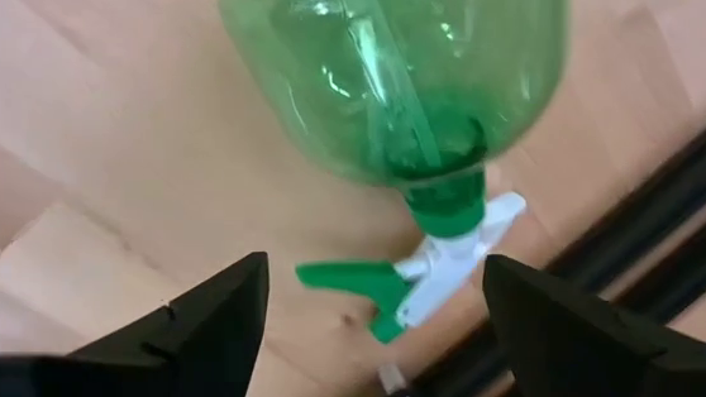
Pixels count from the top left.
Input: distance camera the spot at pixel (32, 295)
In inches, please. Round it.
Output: 6 inches.
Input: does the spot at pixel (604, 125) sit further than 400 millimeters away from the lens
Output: No.
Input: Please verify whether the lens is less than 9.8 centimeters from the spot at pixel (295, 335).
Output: No.
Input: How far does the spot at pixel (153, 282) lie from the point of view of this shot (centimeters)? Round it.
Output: 17 centimeters.
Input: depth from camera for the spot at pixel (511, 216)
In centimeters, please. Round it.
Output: 19 centimeters.
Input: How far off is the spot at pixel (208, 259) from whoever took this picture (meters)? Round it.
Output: 0.17 meters.
